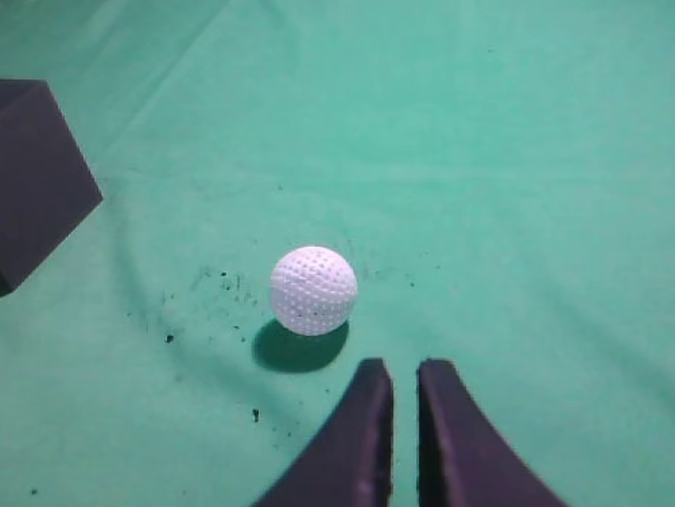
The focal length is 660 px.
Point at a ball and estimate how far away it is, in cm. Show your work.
Pixel: (313, 290)
Edge pixels: (313, 246), (313, 336)
Span in pixels = 336 - 246 = 90 px
Physical span ≈ 3.9 cm
Depth = focal length × physical span / span in pixels = 660 × 3.9 / 90 = 28.6 cm
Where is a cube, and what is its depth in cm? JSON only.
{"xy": [16, 178], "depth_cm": 34.0}
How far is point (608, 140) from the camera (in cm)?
39.2
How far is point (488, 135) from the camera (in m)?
0.412
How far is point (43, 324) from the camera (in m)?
0.322
